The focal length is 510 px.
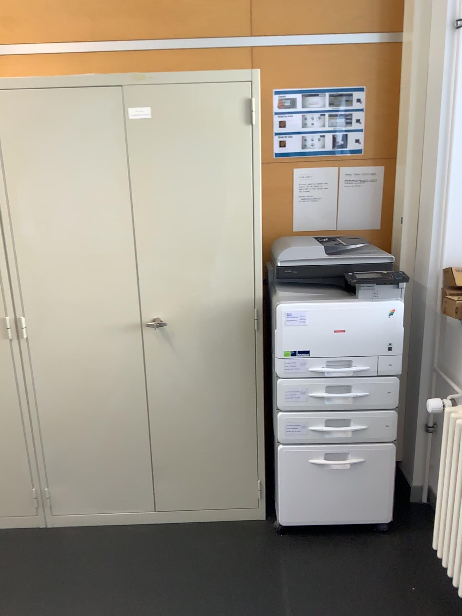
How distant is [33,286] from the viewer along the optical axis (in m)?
2.04

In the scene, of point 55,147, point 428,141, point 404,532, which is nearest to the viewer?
point 55,147

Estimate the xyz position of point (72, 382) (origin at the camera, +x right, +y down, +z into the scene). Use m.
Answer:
(-0.66, 0.34, 2.16)

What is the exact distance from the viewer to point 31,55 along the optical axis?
230cm

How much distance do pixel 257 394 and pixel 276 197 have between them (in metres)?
0.95

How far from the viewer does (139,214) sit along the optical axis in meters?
1.97

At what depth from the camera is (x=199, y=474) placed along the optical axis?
2266 mm

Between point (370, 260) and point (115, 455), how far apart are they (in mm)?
1371

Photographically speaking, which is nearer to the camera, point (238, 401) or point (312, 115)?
point (238, 401)

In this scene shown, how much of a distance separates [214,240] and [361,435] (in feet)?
3.26

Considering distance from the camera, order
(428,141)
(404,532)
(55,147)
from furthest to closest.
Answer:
(404,532) > (428,141) > (55,147)

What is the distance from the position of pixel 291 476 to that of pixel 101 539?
885 mm

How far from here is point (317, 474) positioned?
2.13 m

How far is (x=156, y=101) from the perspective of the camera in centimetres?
187

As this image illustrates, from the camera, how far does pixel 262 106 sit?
7.75ft

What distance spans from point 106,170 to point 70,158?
0.46 feet

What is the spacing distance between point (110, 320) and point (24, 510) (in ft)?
3.29

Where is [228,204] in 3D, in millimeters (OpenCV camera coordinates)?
(-5, -373, 1976)

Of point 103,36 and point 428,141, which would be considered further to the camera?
point 103,36

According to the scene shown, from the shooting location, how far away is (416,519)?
2324mm

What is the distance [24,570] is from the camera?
6.79 ft

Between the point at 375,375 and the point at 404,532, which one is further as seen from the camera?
the point at 404,532

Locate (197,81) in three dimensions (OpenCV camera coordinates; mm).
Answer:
(-119, -801, 1867)
